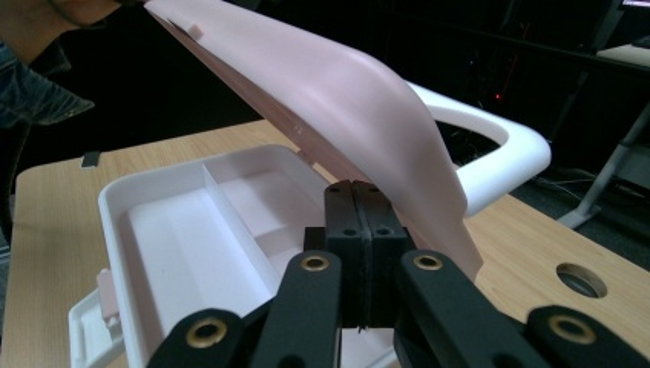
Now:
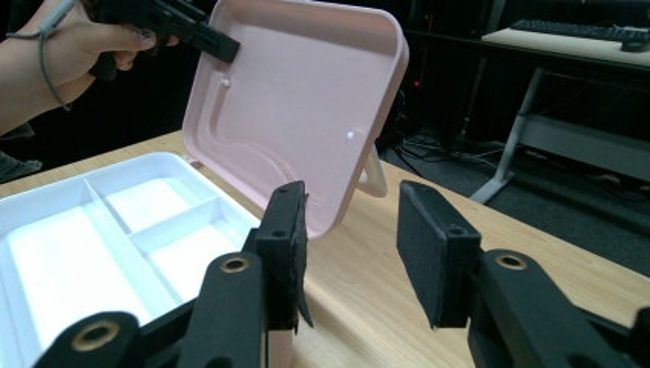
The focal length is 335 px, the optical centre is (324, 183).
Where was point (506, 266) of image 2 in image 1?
on the gripper
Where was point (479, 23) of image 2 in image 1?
[589, 37]
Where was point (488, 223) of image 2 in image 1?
[617, 273]
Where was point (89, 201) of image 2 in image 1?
[204, 186]
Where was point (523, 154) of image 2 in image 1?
[615, 188]
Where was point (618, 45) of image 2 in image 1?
out of view
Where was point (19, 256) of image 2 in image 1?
[142, 237]
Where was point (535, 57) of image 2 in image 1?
out of view
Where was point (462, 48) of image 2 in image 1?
[572, 63]
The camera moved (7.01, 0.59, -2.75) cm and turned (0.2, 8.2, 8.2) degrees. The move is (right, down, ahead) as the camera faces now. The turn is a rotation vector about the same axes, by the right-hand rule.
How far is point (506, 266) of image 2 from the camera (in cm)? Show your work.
Same point in image 1: it moves with the camera, so can't triangulate
Estimated depth ≈ 6.6 cm
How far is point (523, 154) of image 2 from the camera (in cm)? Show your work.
Same point in image 1: (615, 188)
Lens distortion: small
Without the rotation = (615, 188) rotated by (-0.2, -8.2, -8.2) degrees = (538, 154)
Shift in x = 538 - 523 = 15 px
Pixels from centre = 538 - 324 = 214 px
Depth = (focal length * move right - pixels from centre * move ahead) / shift = (335 * 7.01 - 214 * (-2.75)) / 15 = (2348.35 - (-588.5)) / 15 = 2936.85 / 15 = 195.8 cm
